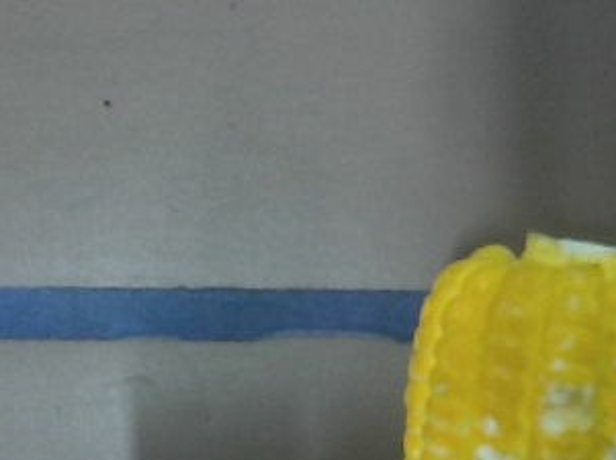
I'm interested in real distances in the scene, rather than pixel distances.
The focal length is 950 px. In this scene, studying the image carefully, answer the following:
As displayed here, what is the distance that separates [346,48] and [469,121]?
0.026m

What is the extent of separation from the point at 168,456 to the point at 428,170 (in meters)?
0.073

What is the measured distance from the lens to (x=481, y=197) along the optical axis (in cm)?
17.4

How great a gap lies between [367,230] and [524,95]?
38 mm

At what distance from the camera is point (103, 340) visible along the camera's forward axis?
180 mm

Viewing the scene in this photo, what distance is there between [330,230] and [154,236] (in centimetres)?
3.3

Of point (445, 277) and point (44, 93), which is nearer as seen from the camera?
point (445, 277)

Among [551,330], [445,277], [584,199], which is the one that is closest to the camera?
[551,330]

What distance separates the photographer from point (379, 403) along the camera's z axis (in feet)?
0.579

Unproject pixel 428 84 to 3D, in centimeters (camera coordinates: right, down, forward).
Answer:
(2.2, -2.6, 17.3)

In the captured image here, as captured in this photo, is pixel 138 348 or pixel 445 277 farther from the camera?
pixel 138 348

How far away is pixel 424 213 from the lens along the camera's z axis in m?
0.174

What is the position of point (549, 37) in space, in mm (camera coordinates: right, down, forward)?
(44, -35, 171)

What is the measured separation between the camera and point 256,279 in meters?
0.177

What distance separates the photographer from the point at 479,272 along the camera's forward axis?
14.4 centimetres

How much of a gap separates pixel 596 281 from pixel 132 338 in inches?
3.47

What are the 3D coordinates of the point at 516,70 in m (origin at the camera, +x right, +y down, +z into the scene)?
(0.038, -0.029, 0.172)

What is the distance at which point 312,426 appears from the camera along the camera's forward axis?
178mm

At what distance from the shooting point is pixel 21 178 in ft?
0.587

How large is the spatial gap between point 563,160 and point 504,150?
0.036 ft

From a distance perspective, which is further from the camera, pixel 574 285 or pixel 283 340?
pixel 283 340

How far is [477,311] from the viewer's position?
13.9cm

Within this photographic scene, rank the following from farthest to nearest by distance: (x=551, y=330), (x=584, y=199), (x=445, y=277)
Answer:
(x=584, y=199), (x=445, y=277), (x=551, y=330)
